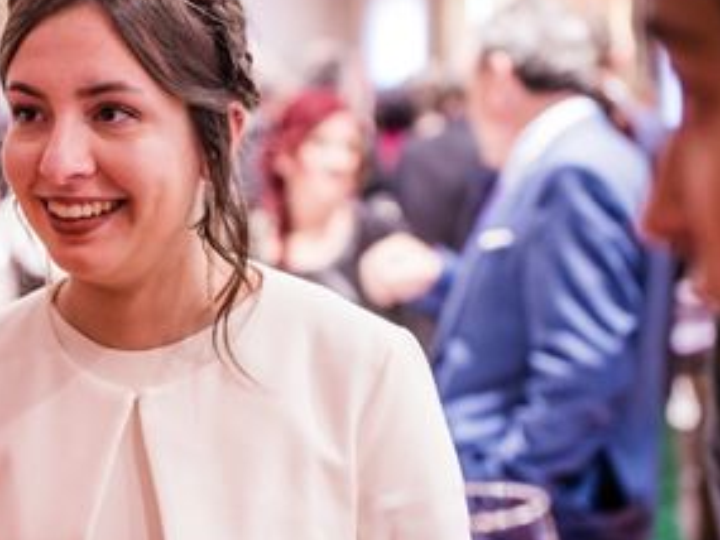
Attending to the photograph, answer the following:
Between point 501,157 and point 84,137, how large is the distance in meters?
2.45

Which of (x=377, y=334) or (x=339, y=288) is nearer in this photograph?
(x=377, y=334)

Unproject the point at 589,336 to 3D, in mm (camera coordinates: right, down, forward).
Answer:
(460, 137, 3217)

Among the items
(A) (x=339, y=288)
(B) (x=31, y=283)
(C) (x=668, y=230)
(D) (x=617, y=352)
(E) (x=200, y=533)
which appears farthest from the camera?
(B) (x=31, y=283)

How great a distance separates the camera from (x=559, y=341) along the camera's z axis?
3.21m

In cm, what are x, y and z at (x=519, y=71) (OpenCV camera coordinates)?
(35, -45, 362)

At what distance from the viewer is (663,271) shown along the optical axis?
3.45m

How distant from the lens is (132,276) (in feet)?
5.59

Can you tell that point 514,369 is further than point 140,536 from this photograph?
Yes

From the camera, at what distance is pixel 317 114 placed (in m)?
4.32

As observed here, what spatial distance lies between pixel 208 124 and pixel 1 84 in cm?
24

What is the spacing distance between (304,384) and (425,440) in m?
0.14

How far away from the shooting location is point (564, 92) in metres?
3.60

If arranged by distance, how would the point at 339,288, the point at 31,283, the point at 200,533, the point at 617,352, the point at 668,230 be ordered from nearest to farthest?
the point at 668,230, the point at 200,533, the point at 617,352, the point at 339,288, the point at 31,283

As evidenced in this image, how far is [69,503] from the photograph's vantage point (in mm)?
1594

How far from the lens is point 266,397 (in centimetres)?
165

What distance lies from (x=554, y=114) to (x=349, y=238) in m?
1.01

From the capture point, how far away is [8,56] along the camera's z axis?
69.9 inches

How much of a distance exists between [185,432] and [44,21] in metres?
0.48

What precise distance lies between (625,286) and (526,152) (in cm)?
38

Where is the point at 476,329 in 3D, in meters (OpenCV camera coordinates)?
(0.24, 0.13, 3.34)

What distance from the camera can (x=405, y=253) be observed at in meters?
4.20

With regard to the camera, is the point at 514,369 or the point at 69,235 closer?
the point at 69,235
